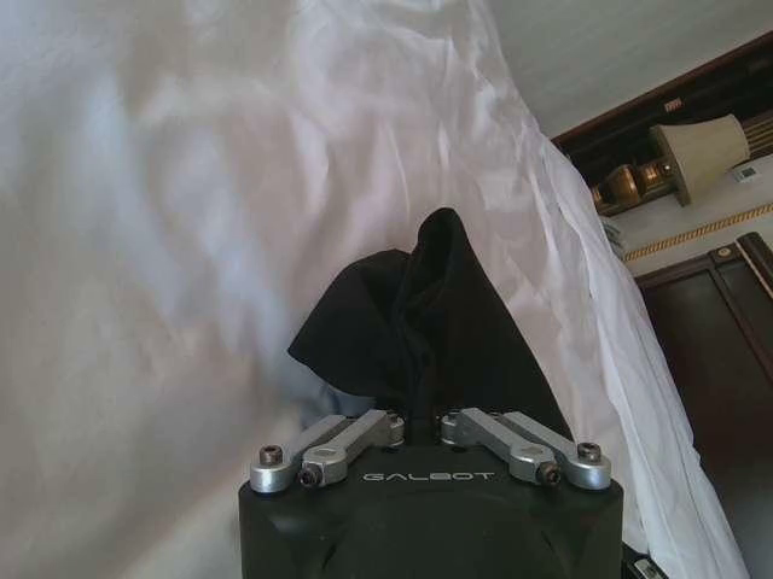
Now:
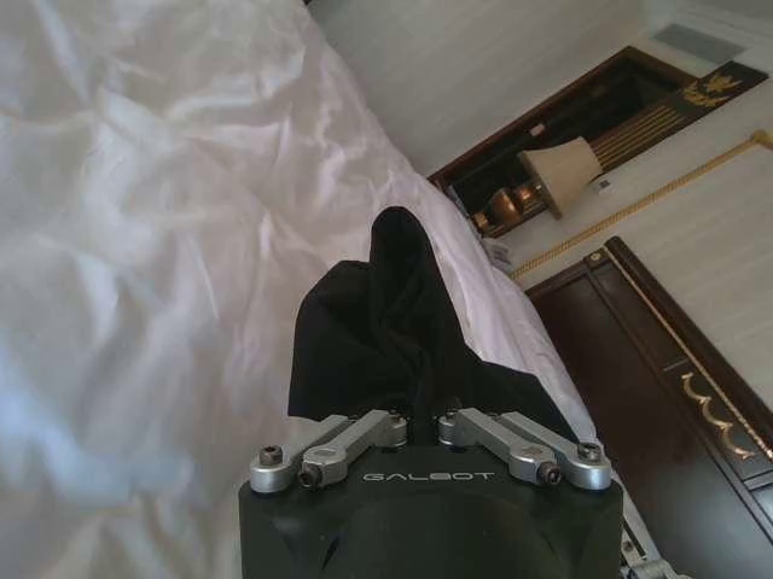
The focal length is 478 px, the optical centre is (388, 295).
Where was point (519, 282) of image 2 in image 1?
[630, 268]
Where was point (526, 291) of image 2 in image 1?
[635, 278]
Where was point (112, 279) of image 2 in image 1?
[324, 146]
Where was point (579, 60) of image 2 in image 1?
[743, 26]
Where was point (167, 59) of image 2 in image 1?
out of view
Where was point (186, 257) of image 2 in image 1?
[382, 145]
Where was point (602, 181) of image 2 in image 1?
[746, 169]
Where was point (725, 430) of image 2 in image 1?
out of view
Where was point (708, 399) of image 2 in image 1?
out of view
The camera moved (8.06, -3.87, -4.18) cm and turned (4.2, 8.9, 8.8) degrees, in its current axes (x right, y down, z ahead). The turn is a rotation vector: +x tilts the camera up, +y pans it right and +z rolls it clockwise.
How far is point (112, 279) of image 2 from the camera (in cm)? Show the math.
In image 1: (324, 146)
Lens distortion: small
With the camera's turn undone = (324, 146) rotated by (-4.2, -8.9, -8.8) degrees = (228, 196)
Disparity in x = 228 - 112 = 116 px
Pixels from centre = 228 - 388 = -160 px
Depth = (focal length · move right - pixels from centre · move ahead) / disparity = (478 · 8.06 - (-160) · (-4.18)) / 116 = (3852.68 - 668.8) / 116 = 3183.88 / 116 = 27.4 cm
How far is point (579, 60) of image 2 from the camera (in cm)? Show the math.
In image 1: (743, 26)
Lens distortion: small
With the camera's turn undone = (743, 26) rotated by (-4.2, -8.9, -8.8) degrees = (593, 52)
Disparity in x = 593 - 579 = 14 px
Pixels from centre = 593 - 388 = 205 px
Depth = (focal length · move right - pixels from centre · move ahead) / disparity = (478 · 8.06 - 205 · (-4.18)) / 14 = (3852.68 - (-856.9)) / 14 = 4709.58 / 14 = 336.4 cm
